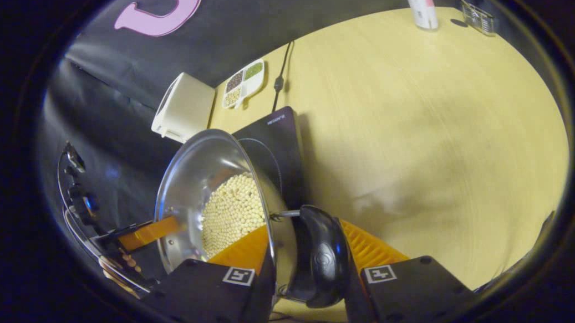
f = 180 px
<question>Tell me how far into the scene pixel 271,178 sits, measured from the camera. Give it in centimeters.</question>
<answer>roughly 26.2 centimeters</answer>
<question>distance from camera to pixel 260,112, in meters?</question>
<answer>roughly 0.400 meters</answer>
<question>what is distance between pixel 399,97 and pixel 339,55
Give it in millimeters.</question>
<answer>roughly 190 millimeters</answer>
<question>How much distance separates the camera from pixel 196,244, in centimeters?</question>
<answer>roughly 24.9 centimeters</answer>
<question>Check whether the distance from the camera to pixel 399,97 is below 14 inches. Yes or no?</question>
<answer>yes</answer>
